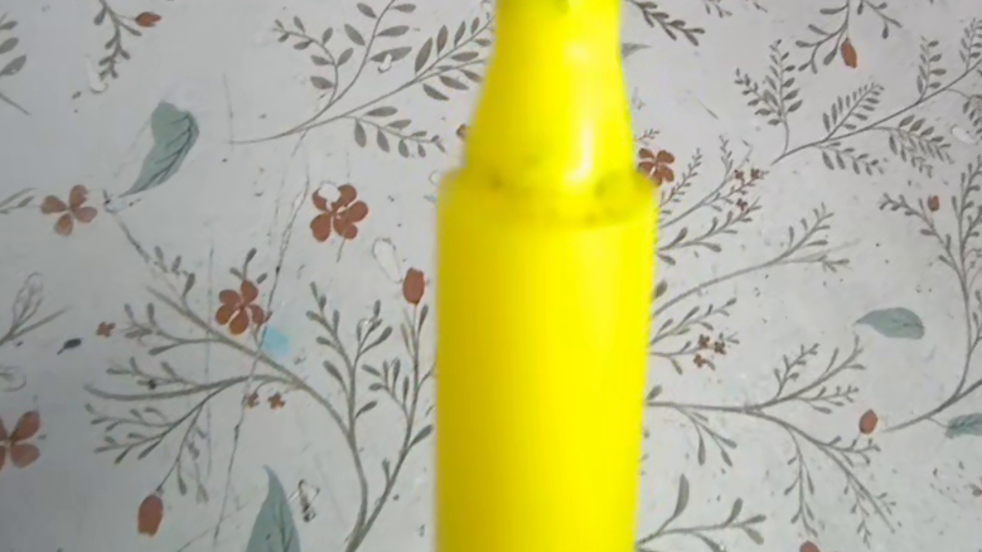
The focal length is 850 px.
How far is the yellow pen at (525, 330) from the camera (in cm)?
5.7
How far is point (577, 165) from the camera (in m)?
0.054
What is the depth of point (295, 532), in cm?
20.9
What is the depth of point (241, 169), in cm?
23.9
